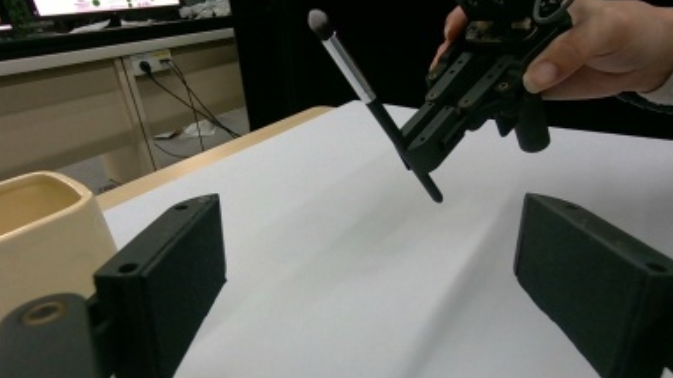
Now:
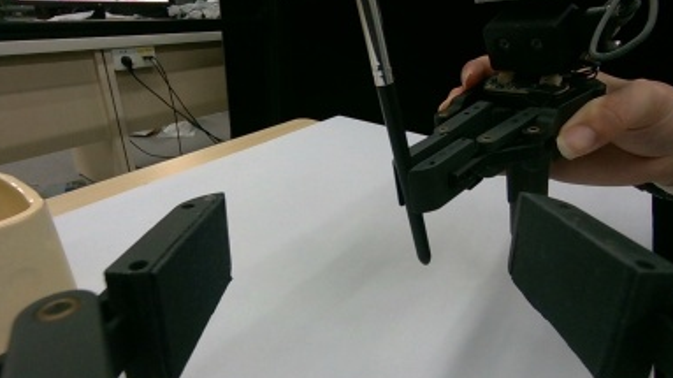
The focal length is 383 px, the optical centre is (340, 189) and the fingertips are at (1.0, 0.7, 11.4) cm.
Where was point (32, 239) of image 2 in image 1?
[85, 228]
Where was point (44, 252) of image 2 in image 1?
[97, 238]
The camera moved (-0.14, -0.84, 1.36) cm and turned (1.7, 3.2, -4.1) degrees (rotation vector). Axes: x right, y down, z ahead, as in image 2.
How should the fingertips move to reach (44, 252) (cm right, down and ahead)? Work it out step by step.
Match in image 1: (97, 238)
Lens distortion: small
With the camera's turn undone = (97, 238) rotated by (-1.7, -3.2, 4.1) degrees = (61, 233)
Shift in y = 233 - 252 = -19 px
Pixels from centre = 233 - 189 = 44 px
Depth = (focal length * move down - pixels from centre * move ahead) / shift = (383 * (-0.84) - 44 * 1.36) / (-19) = (-321.72 - 59.84) / (-19) = -381.56 / (-19) = 20.1 cm
Right of the camera ≈ -15.7 cm
Down from the camera ≈ 3.4 cm
Offset = (right, down, depth) - fingertips = (-15.7, 3.4, 20.1) - (1.0, 0.7, 11.4) = (-16.7, 2.7, 8.7) cm
Would closing now pinch that exact spot? no
